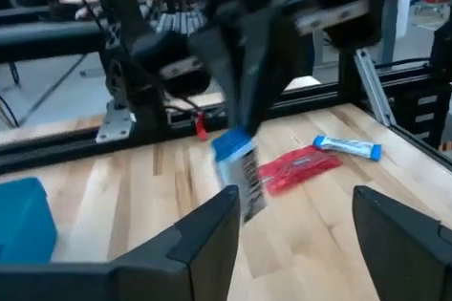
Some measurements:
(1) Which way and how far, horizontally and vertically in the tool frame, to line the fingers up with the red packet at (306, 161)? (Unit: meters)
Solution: right 0.038 meters, then down 0.109 meters
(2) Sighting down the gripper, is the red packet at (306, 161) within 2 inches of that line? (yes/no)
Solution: no
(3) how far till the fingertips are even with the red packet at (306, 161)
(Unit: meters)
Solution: around 0.288 meters
